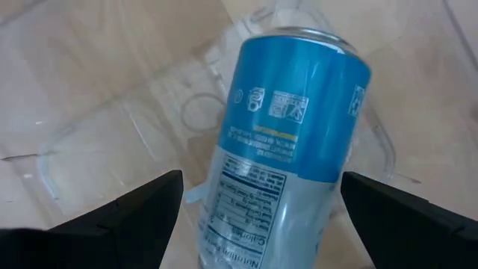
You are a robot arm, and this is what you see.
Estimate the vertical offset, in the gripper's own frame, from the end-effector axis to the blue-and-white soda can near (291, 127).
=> Up 3 cm
